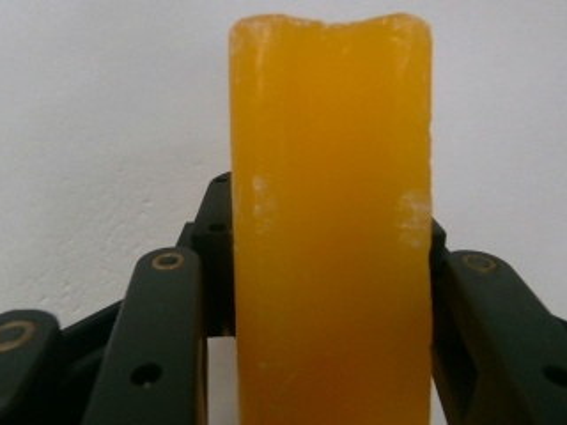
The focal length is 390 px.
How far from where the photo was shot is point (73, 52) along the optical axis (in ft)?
0.49

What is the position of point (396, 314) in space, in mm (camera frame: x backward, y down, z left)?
(-73, 19, -21)

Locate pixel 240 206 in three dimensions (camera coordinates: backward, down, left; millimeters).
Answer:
(-71, -1, 8)

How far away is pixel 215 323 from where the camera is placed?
87mm

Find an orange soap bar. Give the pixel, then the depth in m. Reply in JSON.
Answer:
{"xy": [330, 220], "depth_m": 0.070}

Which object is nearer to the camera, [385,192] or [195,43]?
[385,192]

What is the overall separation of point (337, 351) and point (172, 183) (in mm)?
97

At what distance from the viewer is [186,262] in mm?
78

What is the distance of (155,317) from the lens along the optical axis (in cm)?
6.2

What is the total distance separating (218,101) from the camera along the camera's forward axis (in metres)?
0.15

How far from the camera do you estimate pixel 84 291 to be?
0.450ft

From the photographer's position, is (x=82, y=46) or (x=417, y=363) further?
(x=82, y=46)

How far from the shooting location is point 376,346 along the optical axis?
0.240 ft

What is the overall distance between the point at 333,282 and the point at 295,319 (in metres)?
0.01

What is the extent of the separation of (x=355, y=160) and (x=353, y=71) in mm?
15

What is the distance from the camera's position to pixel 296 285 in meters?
0.07

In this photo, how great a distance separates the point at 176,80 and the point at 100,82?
2.9 centimetres
